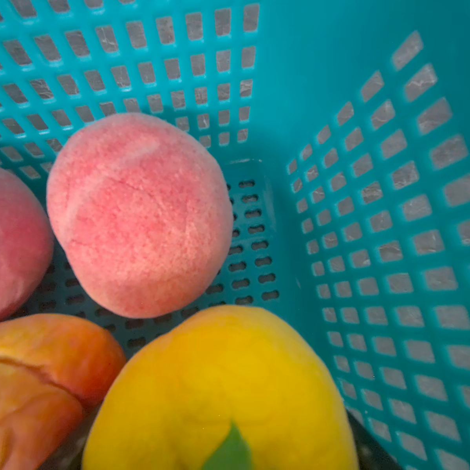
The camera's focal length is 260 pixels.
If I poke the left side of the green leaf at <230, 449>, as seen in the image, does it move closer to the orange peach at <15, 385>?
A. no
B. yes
A.

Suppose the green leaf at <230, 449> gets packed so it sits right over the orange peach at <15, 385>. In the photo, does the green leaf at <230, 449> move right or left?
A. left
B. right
A.

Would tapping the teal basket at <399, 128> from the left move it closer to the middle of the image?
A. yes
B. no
B.

